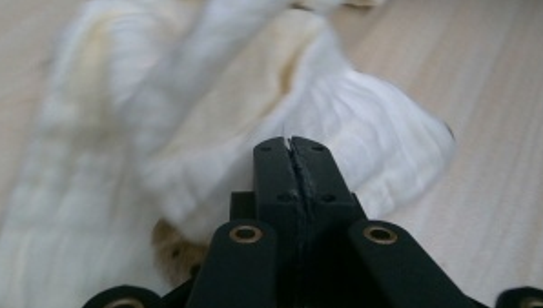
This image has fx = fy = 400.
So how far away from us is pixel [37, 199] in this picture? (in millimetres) Roughly 127 millimetres.
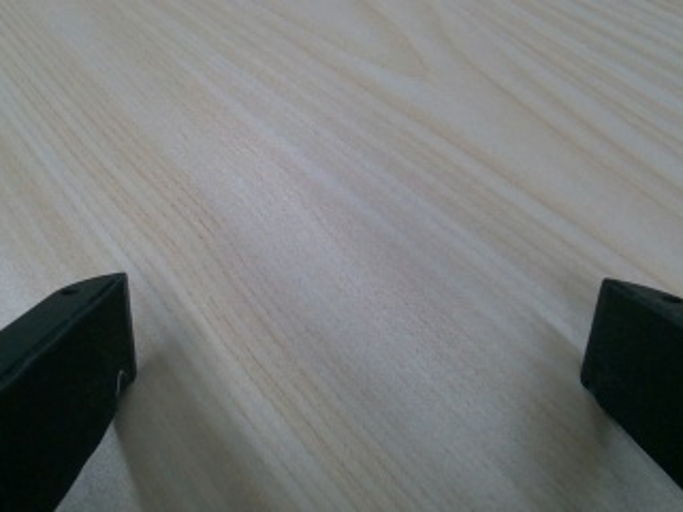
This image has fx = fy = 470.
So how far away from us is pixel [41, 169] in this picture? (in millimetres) Roughly 117 millimetres.
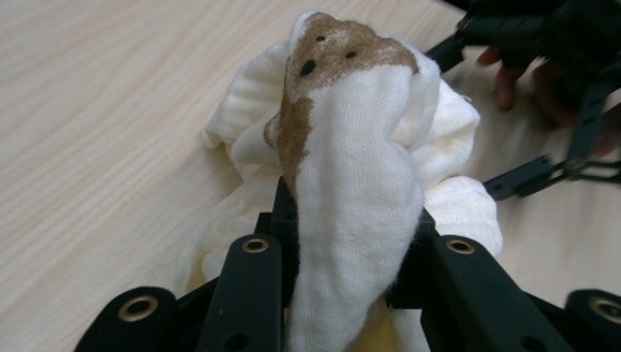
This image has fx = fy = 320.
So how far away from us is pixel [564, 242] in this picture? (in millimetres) Roughly 192 millimetres.
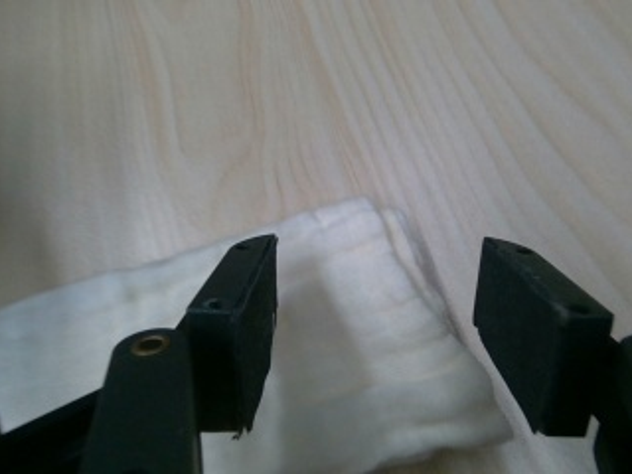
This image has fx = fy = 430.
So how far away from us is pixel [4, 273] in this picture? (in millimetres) Roughly 142 millimetres.
